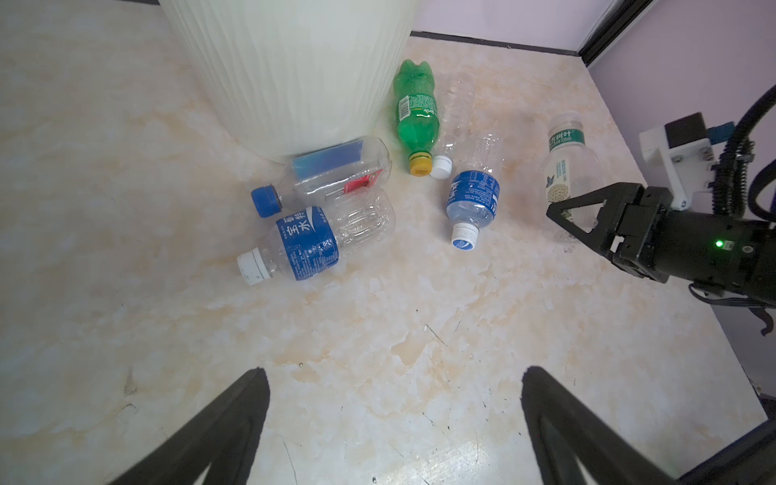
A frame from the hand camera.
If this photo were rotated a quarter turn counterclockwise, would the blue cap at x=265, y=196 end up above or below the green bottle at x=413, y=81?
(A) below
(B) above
A
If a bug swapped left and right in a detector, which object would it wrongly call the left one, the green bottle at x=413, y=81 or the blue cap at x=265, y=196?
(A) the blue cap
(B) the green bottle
B
